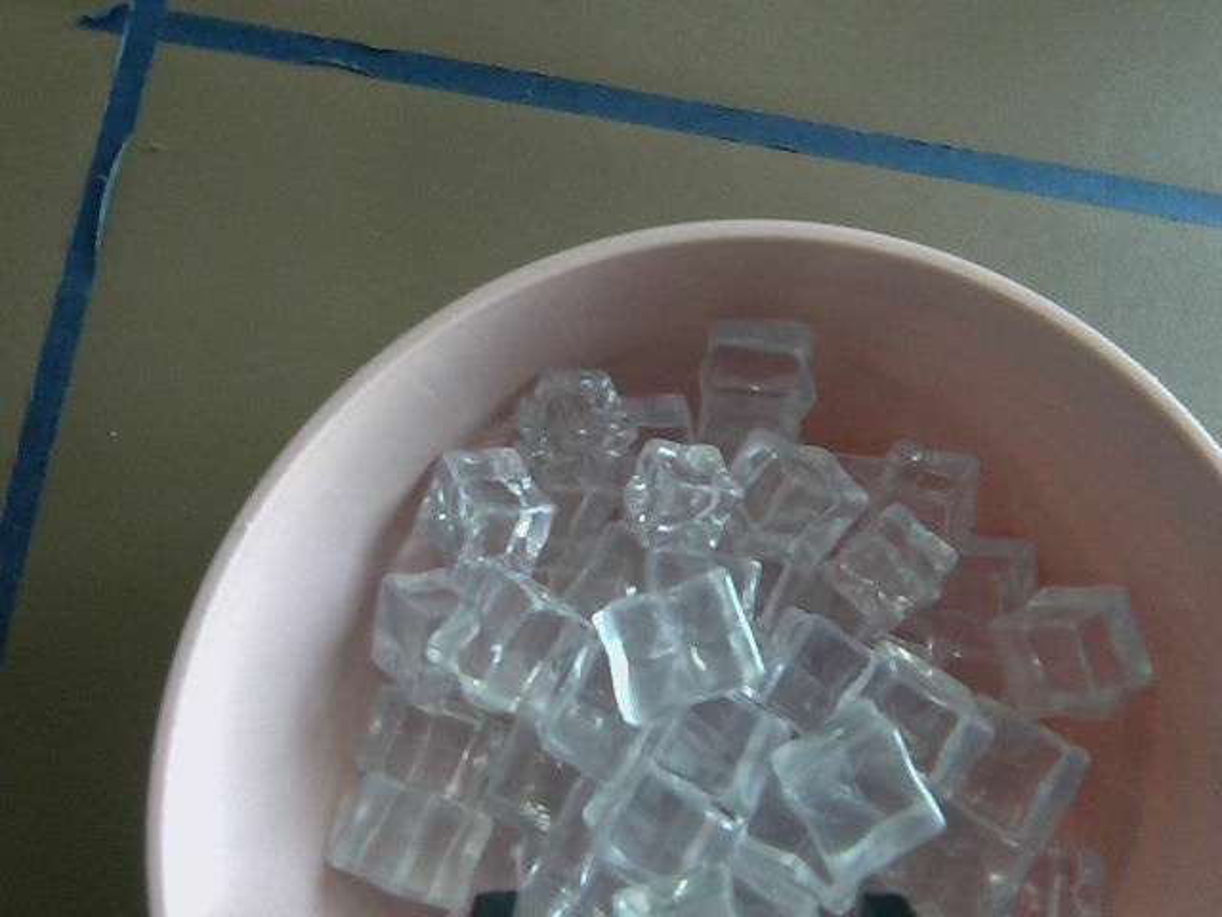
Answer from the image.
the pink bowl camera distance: 17.8 cm
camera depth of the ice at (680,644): 16.5 cm
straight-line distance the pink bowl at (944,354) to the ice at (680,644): 7.9 cm
